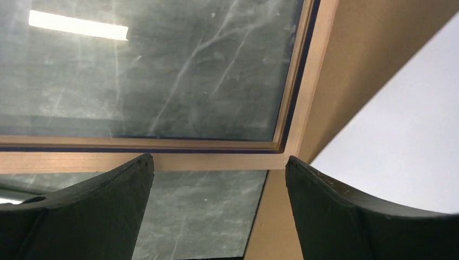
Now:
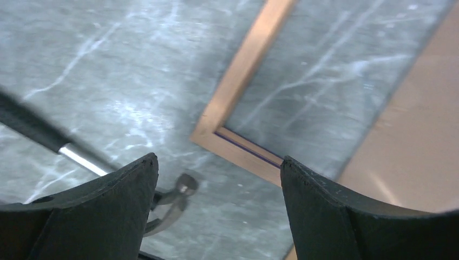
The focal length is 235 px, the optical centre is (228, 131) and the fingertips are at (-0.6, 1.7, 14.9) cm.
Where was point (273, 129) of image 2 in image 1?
[202, 98]
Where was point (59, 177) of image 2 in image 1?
out of view
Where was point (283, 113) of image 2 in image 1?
[209, 77]
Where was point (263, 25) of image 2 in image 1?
out of view
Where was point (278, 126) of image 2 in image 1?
[206, 93]
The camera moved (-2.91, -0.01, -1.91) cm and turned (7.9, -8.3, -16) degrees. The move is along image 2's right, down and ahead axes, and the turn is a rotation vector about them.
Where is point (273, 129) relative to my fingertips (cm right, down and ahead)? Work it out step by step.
In image 1: (202, 98)
Lens distortion: small
Without the rotation = (202, 98) rotated by (-7.9, 8.3, 16) degrees = (241, 129)
Shift in x = 241 - 273 = -32 px
Pixels from centre = 241 - 228 = 13 px
Depth = (focal length * move right - pixels from centre * move ahead) / shift = (235 * (-2.91) - 13 * (-1.91)) / (-32) = (-683.85 - (-24.83)) / (-32) = -659.02 / (-32) = 20.6 cm
Right of the camera = (x - centre x) * depth / focal length = (273 - 228) * 20.6 / 235 = 3.9 cm
Down from the camera = (y - centre y) * depth / focal length = (129 - 131) * 20.6 / 235 = -0.2 cm
Offset = (right, down, depth) - fingertips = (3.9, -0.2, 20.6) - (-0.6, 1.7, 14.9) = (4.5, -1.9, 5.7) cm
Would closing now pinch that exact spot? no
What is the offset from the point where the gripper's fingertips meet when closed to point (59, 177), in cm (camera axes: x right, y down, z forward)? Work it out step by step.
In image 1: out of view, so can't triangulate
Estimated depth: about 21.9 cm
Right of the camera: about -16.1 cm
Down from the camera: about 4.4 cm
Offset = (right, down, depth) - fingertips = (-16.1, 4.4, 21.9) - (-0.6, 1.7, 14.9) = (-15.5, 2.7, 7.0) cm
Would closing now pinch that exact spot? no
